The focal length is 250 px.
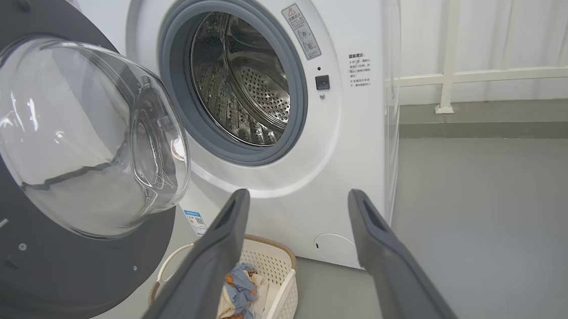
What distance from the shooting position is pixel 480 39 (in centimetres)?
84.4

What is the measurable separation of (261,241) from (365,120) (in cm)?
35.3

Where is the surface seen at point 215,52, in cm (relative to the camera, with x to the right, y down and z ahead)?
(-17.5, -27.3, 62.6)

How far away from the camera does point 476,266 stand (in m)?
0.52

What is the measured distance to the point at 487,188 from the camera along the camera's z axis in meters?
0.70

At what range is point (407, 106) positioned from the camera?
109.1 cm

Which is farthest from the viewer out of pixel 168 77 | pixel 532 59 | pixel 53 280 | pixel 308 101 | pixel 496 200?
pixel 532 59

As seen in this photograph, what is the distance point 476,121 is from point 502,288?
0.66m

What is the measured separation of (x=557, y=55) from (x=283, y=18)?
1.04 metres

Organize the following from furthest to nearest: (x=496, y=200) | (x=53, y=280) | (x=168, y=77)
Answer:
(x=496, y=200) → (x=168, y=77) → (x=53, y=280)

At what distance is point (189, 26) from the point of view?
1.471 feet

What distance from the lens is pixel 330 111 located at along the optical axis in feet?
1.30

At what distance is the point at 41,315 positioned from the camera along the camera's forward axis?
0.23m

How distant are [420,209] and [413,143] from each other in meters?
0.40

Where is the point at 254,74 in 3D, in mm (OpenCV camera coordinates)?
(-87, -248, 719)

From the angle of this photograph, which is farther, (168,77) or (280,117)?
(280,117)

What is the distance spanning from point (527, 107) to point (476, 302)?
865 mm

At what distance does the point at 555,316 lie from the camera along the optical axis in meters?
0.40

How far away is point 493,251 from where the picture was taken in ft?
1.75

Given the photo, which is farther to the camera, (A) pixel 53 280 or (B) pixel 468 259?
(B) pixel 468 259

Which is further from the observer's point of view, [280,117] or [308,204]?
[280,117]

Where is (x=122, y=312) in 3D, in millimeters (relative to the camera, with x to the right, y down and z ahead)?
(-399, 378, 607)

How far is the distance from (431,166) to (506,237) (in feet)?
1.10
